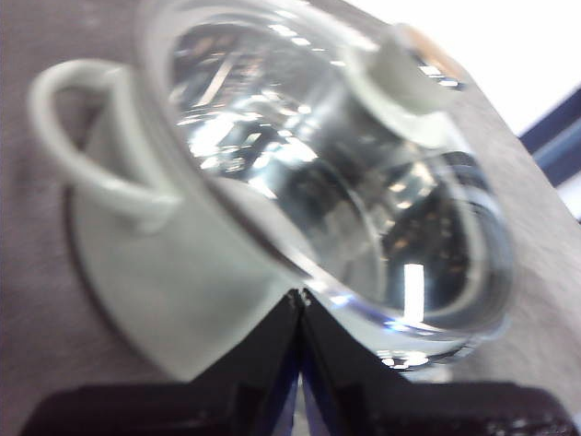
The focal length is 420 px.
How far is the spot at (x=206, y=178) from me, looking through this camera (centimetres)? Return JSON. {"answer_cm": 14.4}
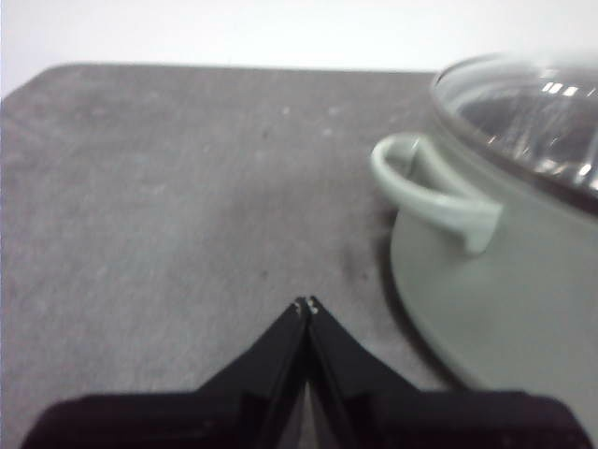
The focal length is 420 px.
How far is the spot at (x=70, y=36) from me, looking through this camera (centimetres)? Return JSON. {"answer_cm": 68.6}
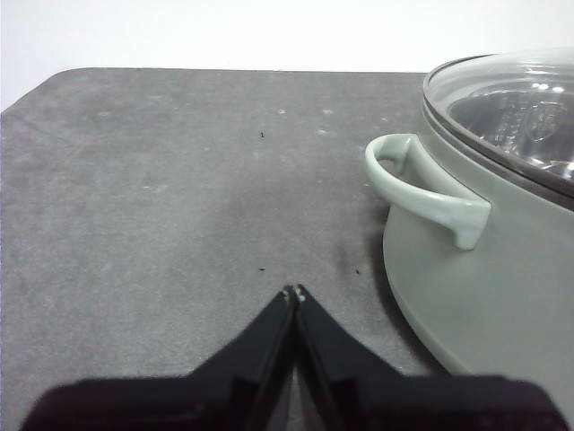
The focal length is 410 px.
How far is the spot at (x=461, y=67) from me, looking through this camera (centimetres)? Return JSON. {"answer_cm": 27.5}
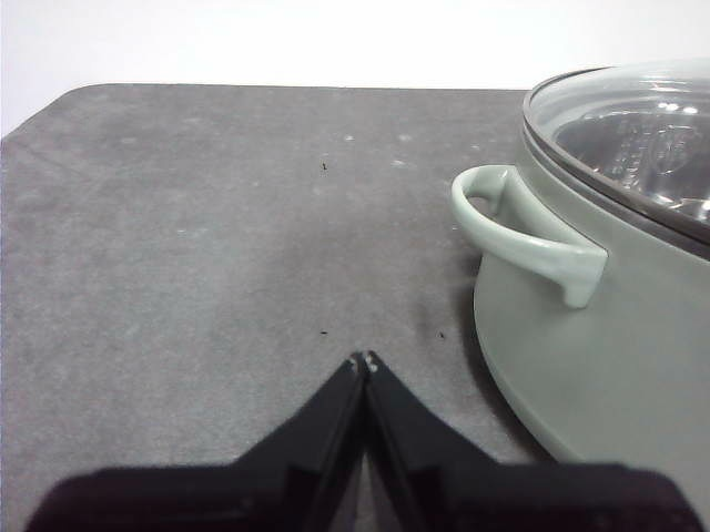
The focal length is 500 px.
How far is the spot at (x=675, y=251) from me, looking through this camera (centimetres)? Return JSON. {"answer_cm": 14.9}
